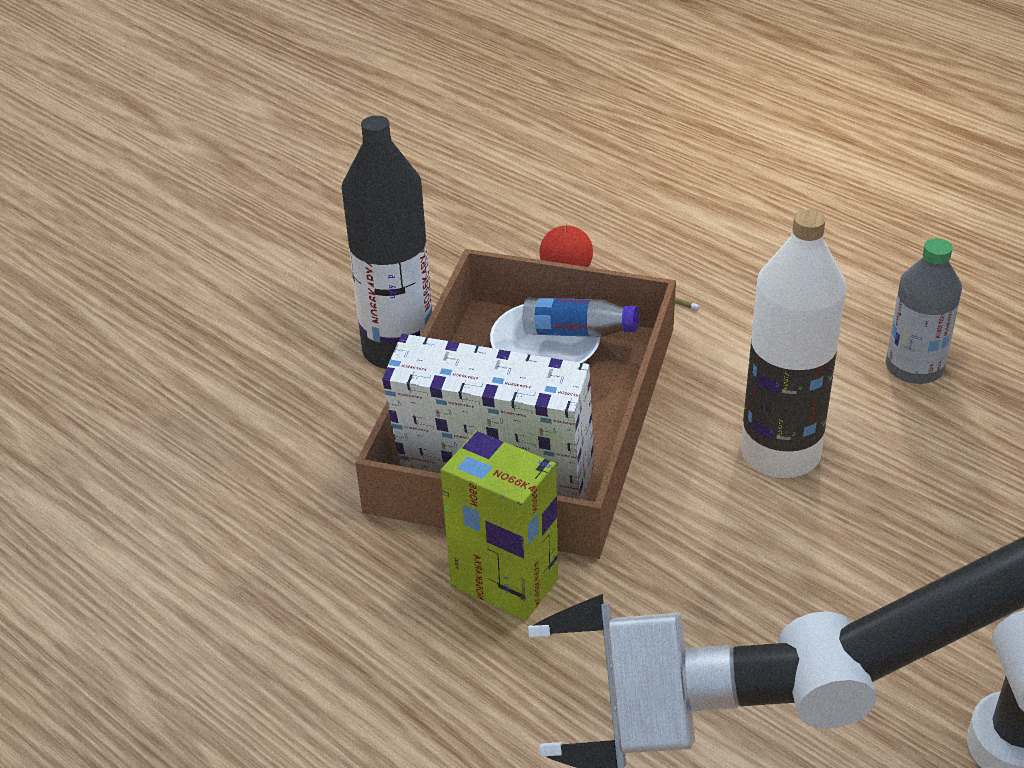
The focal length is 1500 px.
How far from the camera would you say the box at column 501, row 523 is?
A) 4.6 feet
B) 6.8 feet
A) 4.6 feet
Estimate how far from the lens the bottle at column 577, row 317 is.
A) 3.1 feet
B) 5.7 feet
B) 5.7 feet
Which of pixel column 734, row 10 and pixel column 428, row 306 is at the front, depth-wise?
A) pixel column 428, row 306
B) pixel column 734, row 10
A) pixel column 428, row 306
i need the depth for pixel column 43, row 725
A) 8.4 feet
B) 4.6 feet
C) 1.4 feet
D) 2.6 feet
B) 4.6 feet
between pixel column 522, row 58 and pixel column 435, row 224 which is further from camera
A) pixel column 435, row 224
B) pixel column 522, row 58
B) pixel column 522, row 58
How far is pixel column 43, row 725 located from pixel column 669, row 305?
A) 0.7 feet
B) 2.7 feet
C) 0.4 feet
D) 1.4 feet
B) 2.7 feet
